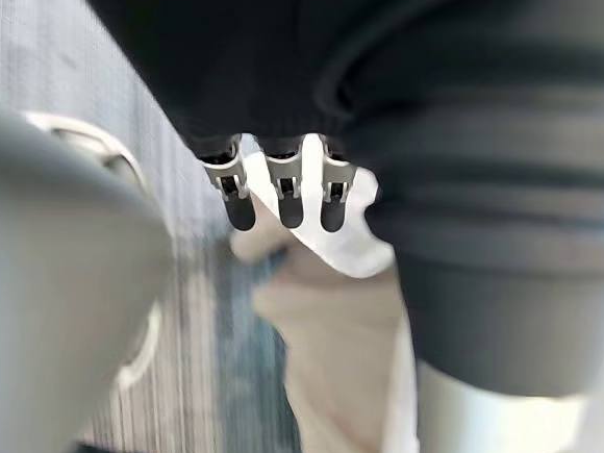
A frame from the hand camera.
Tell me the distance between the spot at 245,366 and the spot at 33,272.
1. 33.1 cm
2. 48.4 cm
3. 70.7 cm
2. 48.4 cm

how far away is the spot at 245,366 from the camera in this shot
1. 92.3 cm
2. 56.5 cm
2. 56.5 cm

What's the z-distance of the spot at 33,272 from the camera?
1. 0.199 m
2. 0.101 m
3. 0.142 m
3. 0.142 m

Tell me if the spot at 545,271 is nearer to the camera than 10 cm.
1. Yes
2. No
1. Yes

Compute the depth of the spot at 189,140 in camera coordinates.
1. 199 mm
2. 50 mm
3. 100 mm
3. 100 mm

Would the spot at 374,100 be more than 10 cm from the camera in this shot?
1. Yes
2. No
2. No

